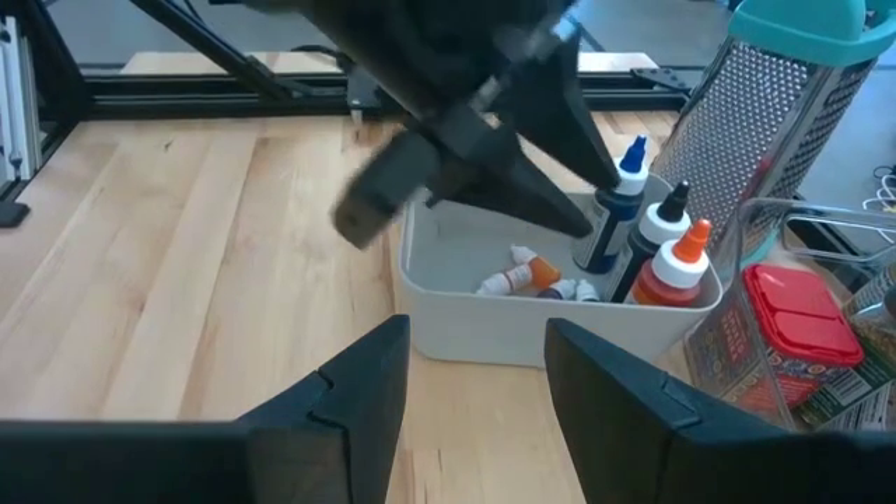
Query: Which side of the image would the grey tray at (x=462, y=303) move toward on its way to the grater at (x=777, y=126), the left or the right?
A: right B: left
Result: A
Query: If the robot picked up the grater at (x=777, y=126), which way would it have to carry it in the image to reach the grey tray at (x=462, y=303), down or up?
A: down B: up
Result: A
